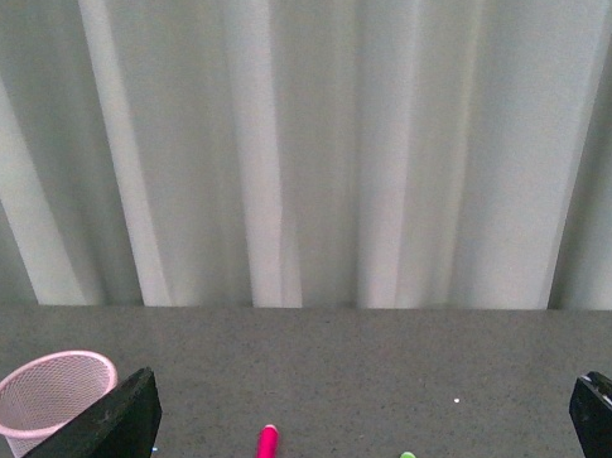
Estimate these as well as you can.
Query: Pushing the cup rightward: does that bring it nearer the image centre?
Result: yes
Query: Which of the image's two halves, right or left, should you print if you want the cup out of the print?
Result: right
